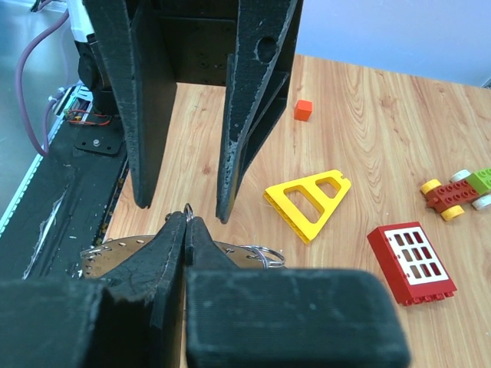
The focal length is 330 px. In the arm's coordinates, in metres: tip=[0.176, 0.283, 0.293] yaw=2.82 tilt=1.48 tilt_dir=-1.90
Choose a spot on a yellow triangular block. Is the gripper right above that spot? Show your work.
Yellow triangular block: pixel (306, 229)
Going straight down, the gripper lands at: (167, 335)
Offset right in the picture: about 0.181 m
Offset up in the picture: about 0.135 m
Picture right, in the arm's axes = (cos(yaw), sin(yaw)) = (cos(2.82), sin(2.82)) = (-0.949, 0.316)
Picture up, in the arm's axes = (-sin(yaw), cos(yaw)) = (-0.316, -0.949)
Move = offset right * picture right + offset up * picture up = 0.181 * (-0.949, 0.316) + 0.135 * (-0.316, -0.949) = (-0.214, -0.071) m
Target = tip + move = (0.176, 0.283) + (-0.214, -0.071) = (-0.038, 0.212) m
Distance to move = sqrt((-0.214)^2 + (-0.071)^2) = 0.225 m
Lined up (within 0.02 m)? 0.225 >= 0.02, so no
